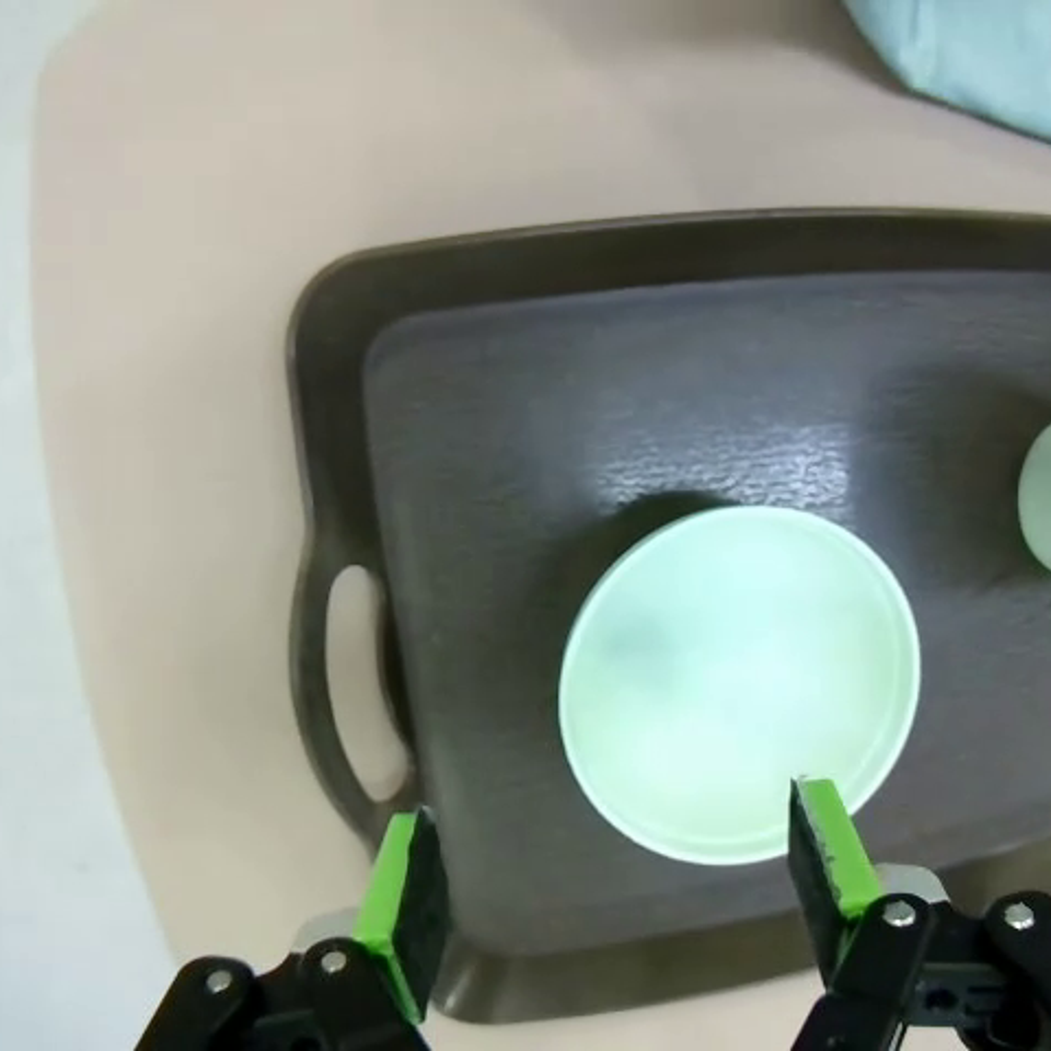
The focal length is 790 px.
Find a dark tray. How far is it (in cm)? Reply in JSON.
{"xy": [522, 399], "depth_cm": 27.9}
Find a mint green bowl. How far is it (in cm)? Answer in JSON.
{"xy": [741, 657], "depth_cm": 27.8}
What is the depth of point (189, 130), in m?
0.247
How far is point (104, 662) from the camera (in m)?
0.266
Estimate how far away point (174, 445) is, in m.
0.261
